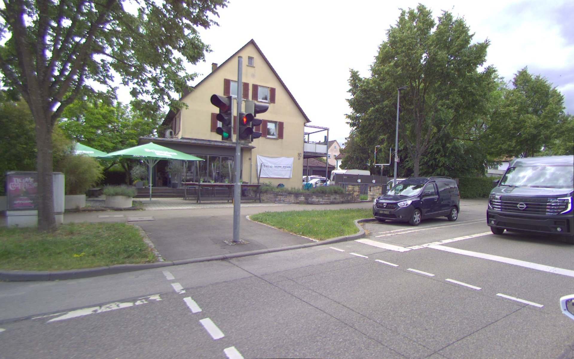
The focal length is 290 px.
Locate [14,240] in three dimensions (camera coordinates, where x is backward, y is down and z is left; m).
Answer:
(-5.97, 1.16, 5.57)

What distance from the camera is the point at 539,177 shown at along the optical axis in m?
9.83

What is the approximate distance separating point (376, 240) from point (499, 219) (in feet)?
14.0

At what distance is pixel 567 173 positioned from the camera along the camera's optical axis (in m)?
9.07

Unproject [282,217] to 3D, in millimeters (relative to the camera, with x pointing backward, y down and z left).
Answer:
(-10279, 1191, 243)

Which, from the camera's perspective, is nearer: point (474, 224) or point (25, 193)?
point (25, 193)

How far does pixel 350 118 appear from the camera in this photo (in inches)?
680

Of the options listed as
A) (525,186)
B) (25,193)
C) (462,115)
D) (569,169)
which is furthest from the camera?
(462,115)

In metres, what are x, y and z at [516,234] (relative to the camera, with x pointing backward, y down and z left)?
(-8.77, 1.52, -6.78)

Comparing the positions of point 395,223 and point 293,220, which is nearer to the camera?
point 293,220

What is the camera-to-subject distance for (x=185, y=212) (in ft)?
37.0

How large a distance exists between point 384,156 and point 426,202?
25147 mm

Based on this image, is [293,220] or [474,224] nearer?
[293,220]

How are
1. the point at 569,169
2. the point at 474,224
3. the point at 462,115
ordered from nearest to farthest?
the point at 569,169 < the point at 474,224 < the point at 462,115

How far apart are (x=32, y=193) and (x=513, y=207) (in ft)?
42.7

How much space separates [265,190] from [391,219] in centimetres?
833

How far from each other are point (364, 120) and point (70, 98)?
12.9 metres

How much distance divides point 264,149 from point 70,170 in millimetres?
14472

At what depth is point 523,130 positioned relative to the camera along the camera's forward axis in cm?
2579

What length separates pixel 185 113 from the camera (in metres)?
20.9

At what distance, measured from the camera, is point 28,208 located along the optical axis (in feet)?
25.3

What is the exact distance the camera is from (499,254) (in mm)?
6463

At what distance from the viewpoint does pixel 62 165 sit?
10662mm
